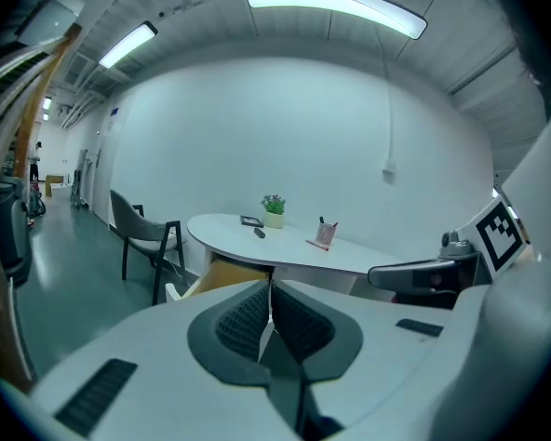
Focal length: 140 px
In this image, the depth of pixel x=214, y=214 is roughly 77.3 cm.
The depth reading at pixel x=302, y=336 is 7.5 cm.
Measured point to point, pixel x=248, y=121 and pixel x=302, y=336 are 125.4 cm apart.
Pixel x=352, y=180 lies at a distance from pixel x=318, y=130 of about 44.5 cm.
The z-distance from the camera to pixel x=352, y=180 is 93.0 cm.
